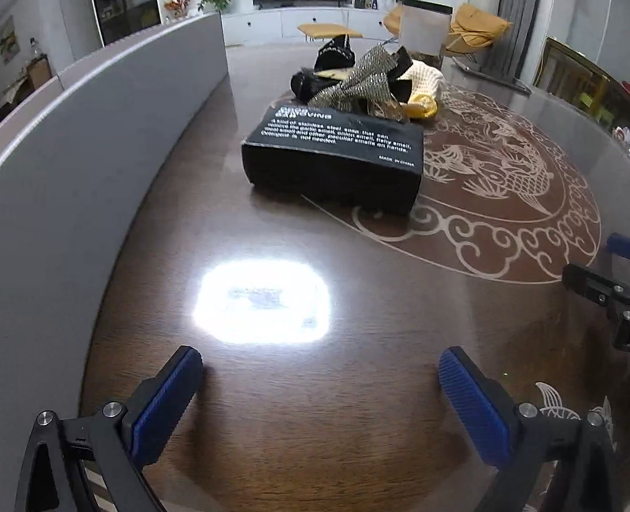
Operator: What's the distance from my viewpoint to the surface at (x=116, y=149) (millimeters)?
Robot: about 148 mm
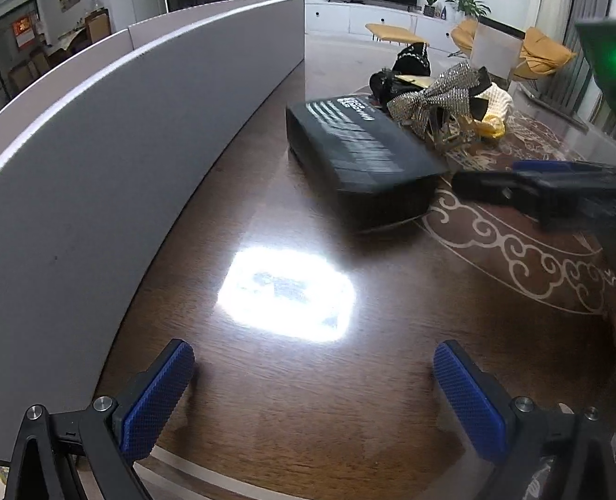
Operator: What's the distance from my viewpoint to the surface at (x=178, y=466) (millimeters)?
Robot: about 92 mm
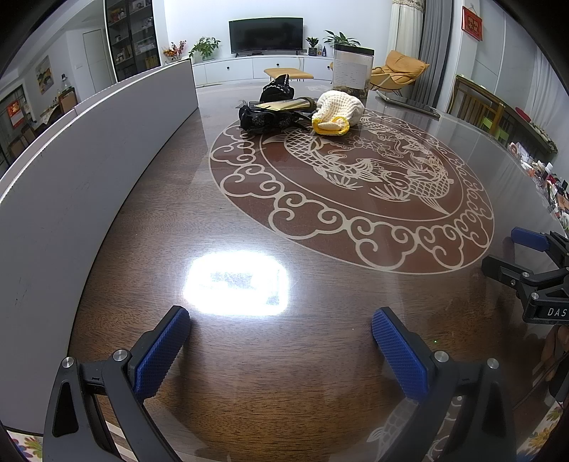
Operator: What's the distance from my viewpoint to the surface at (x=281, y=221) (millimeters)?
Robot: about 165 mm
